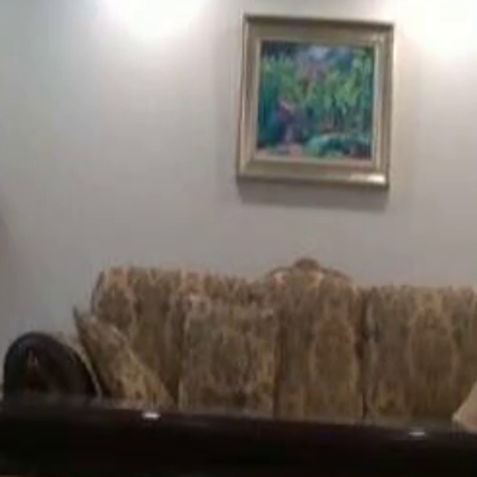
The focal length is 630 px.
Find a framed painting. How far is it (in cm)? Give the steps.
Pixel: (315, 101)
Endpoints: (238, 97), (389, 106)
Span in the image = sqrt((389 - 238)^2 + (106 - 97)^2) = 151 px
True span ≈ 78.4 cm
Depth = focal length * true span / span in the image = 630 * 78.4 / 151 = 327.1 cm
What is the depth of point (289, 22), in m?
3.284
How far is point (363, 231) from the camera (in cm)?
322.1
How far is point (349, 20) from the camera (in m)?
3.281
